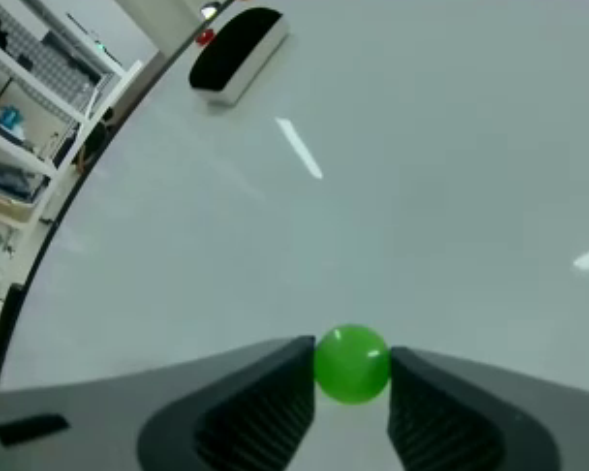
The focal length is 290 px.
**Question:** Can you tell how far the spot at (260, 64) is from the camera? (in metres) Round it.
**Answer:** 0.26 m.

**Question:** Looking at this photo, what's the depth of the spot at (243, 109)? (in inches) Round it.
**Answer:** 10 in.

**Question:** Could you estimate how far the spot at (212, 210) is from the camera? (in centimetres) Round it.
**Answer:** 23 cm.

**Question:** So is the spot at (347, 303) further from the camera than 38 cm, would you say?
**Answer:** No.

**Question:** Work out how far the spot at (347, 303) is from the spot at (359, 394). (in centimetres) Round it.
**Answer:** 6 cm.

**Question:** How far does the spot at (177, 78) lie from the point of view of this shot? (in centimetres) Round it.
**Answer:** 35 cm.

